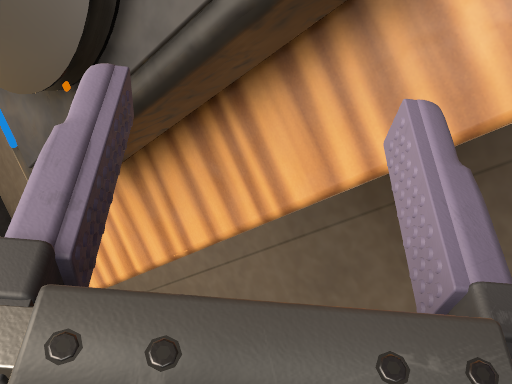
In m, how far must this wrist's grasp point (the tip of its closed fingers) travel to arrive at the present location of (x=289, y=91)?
0.382

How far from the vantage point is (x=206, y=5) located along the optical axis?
0.366 m

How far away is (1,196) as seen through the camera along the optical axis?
2613 millimetres

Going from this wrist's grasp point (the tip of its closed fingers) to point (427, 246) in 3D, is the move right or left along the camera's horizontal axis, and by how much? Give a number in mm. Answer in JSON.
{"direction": "right", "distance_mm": 34}

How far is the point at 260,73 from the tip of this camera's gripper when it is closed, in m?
0.400

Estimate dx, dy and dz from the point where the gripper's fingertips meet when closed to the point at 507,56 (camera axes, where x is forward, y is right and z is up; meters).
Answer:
(0.248, 0.192, 0.082)

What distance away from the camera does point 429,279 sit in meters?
0.099

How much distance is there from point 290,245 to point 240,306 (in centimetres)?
147.5

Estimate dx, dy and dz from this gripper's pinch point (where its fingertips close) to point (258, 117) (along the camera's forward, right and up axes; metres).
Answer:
(0.405, 0.000, 0.059)

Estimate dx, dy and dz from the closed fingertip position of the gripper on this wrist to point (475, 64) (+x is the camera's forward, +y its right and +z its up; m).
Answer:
(0.263, 0.174, 0.080)

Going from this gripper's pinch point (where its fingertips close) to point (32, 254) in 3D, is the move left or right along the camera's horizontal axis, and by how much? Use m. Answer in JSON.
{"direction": "left", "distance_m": 0.039}

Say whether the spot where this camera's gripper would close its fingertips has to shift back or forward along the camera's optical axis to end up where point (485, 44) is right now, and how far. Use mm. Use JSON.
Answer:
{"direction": "forward", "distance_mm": 255}

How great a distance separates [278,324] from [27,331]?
3.4 centimetres

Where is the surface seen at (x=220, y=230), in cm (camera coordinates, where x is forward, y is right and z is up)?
(61.9, -4.5, -4.9)

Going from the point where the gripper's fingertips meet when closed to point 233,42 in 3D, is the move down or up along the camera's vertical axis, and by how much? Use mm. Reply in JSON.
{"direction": "up", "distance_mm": 96}

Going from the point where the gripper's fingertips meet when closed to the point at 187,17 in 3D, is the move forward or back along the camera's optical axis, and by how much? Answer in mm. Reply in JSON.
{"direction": "forward", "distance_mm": 248}

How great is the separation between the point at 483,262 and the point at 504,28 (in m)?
0.344

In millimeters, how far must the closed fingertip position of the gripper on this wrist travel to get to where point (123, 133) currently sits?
37

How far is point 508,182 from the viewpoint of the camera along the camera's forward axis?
110.5 centimetres

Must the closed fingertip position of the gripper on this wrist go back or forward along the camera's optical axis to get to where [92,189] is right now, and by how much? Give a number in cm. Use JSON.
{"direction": "back", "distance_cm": 3.4}
